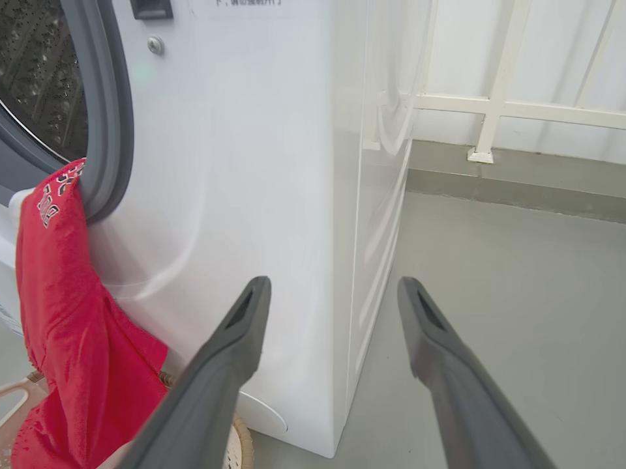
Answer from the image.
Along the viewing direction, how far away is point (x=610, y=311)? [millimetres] 554mm
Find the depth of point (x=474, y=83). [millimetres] 834mm
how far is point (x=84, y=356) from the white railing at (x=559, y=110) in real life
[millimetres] 1039mm
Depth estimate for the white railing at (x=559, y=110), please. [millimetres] 764mm
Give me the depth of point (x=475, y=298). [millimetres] 594mm
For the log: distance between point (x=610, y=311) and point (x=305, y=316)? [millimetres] 661mm
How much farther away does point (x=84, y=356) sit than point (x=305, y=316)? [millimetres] 51mm
